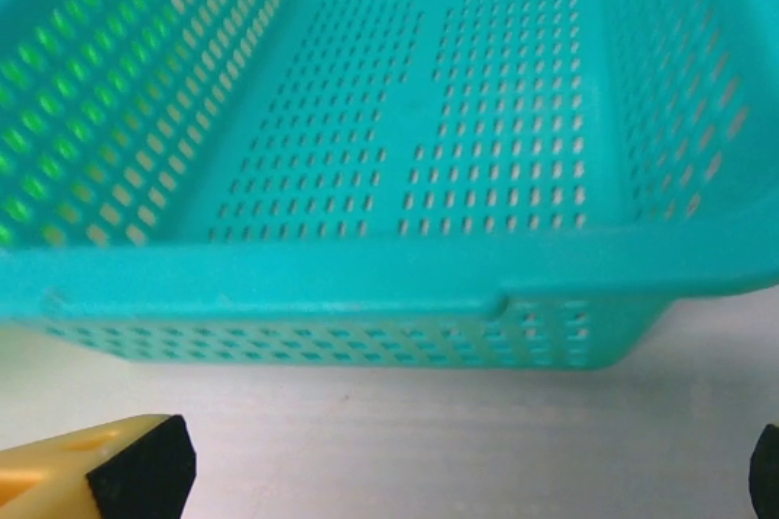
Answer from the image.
- how far is the teal basket near 436,257 in front of gripper along the direction its pointing
(in centimetres)
= 1.3
- Tell me whether the hand should shift up or down, as the wrist camera sees it, to point at the teal basket near 436,257.
= up
